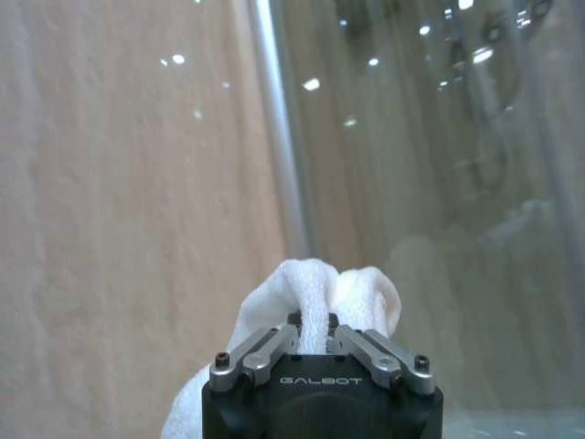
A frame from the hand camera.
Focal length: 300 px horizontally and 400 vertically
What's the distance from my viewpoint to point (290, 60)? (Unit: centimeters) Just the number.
56.5

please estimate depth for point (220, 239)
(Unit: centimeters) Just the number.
37.9

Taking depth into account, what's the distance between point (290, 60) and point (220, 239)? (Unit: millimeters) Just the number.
322

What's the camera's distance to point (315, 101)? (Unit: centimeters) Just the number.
53.7

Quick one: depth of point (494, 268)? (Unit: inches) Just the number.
16.2

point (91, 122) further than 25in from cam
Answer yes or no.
No

